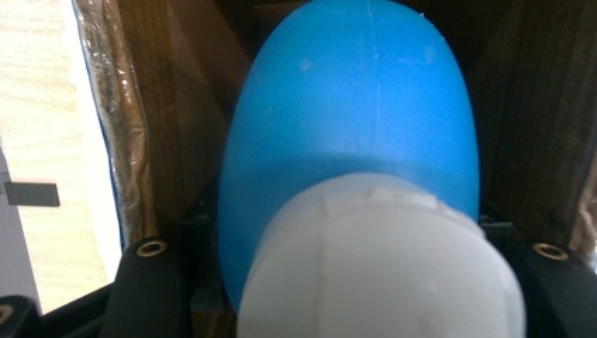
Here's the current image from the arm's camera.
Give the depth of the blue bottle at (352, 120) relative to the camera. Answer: In camera coordinates, the blue bottle at (352, 120) has a depth of 7.1 centimeters.
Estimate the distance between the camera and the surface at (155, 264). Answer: The image puts the surface at (155, 264) at a depth of 7.2 centimeters.
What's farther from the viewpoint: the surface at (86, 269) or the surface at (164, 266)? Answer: Of the surface at (86, 269) and the surface at (164, 266), the more remote from the camera is the surface at (86, 269).
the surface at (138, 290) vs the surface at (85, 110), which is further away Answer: Of the surface at (138, 290) and the surface at (85, 110), the one farther from the camera is the surface at (85, 110).
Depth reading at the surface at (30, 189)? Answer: The surface at (30, 189) sits 25.0 centimeters from the camera.
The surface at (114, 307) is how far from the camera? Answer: In camera coordinates, the surface at (114, 307) has a depth of 6.1 centimeters.
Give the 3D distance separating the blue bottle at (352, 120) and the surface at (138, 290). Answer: The segment joining the blue bottle at (352, 120) and the surface at (138, 290) has a length of 6.1 centimeters.
